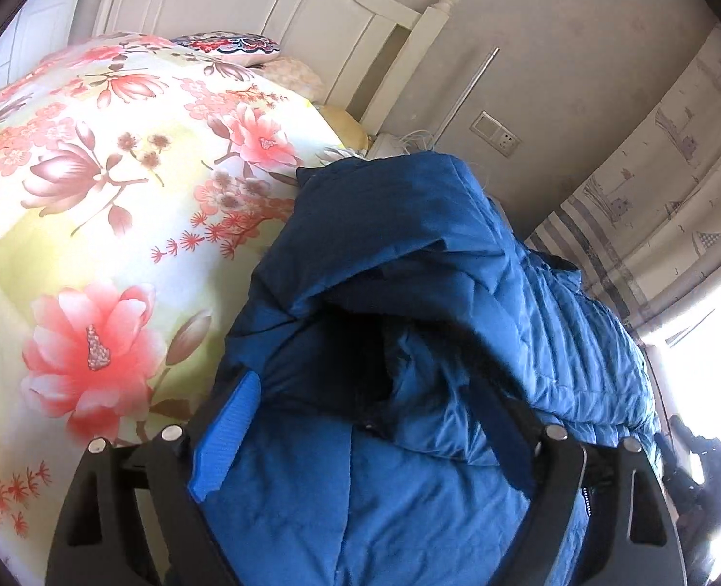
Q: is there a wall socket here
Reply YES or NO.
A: YES
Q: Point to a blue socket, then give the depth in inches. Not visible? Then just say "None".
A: None
